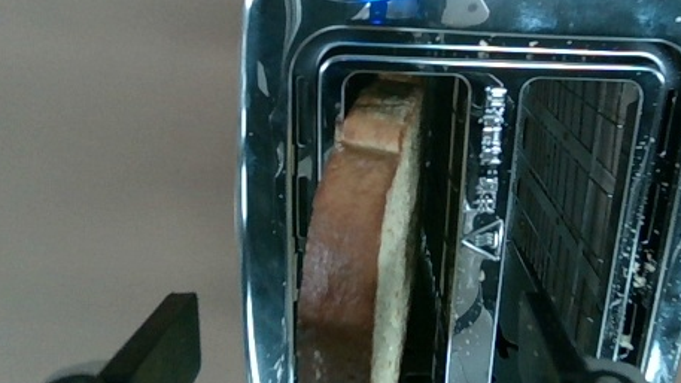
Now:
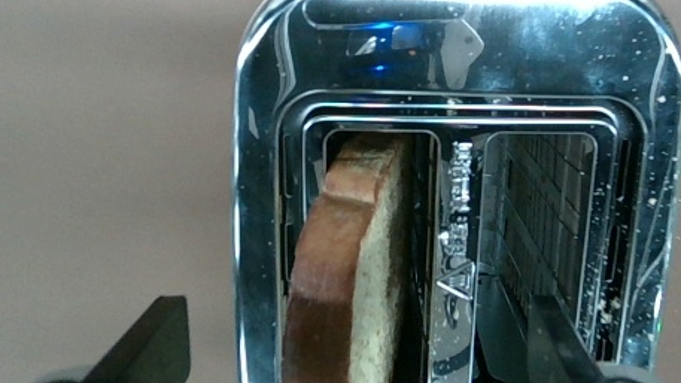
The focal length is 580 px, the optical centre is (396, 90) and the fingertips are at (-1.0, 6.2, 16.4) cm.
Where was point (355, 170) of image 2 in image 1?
[376, 117]
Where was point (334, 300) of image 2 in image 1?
[358, 257]
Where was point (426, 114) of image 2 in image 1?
[456, 56]
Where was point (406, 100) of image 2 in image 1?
[434, 40]
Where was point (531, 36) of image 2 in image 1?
out of view
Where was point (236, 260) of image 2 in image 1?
[242, 216]
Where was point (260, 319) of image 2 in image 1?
[268, 278]
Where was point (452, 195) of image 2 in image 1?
[482, 147]
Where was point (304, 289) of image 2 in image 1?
[324, 245]
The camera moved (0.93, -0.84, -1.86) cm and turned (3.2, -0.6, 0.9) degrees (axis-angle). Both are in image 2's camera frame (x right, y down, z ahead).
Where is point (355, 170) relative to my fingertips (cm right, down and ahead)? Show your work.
In image 1: (376, 117)
Lens distortion: small
Corrected for the turn = (376, 117) rotated by (-3.2, 0.6, -0.9) degrees = (383, 150)
Shift in x = 383 - 355 = 28 px
Pixels from centre = 383 - 396 = -13 px
Depth = (focal length * move right - pixels from centre * move ahead) / shift = (580 * 0.93 - (-13) * (-1.86)) / 28 = (539.4 - 24.18) / 28 = 515.22 / 28 = 18.4 cm
Right of the camera = (x - centre x) * depth / focal length = (355 - 396) * 18.4 / 580 = -1.3 cm
Down from the camera = (y - centre y) * depth / focal length = (170 - 90) * 18.4 / 580 = 2.5 cm
Offset = (right, down, depth) - fingertips = (-1.3, 2.5, 18.4) - (-1.0, 6.2, 16.4) = (-0.3, -3.7, 2.0) cm
Between the fingers? no
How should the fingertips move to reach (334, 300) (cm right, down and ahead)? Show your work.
In image 1: (358, 257)
Lens distortion: small
Corrected for the turn = (358, 257) rotated by (-3.2, 0.6, -0.9) degrees = (366, 293)
Shift in x = 366 - 334 = 32 px
Pixels from centre = 366 - 396 = -30 px
Depth = (focal length * move right - pixels from centre * move ahead) / shift = (580 * 0.93 - (-30) * (-1.86)) / 32 = (539.4 - 55.8) / 32 = 483.6 / 32 = 15.1 cm
Right of the camera = (x - centre x) * depth / focal length = (334 - 396) * 15.1 / 580 = -1.6 cm
Down from the camera = (y - centre y) * depth / focal length = (300 - 90) * 15.1 / 580 = 5.5 cm
Offset = (right, down, depth) - fingertips = (-1.6, 5.5, 15.1) - (-1.0, 6.2, 16.4) = (-0.6, -0.7, -1.3) cm
Between the fingers? yes
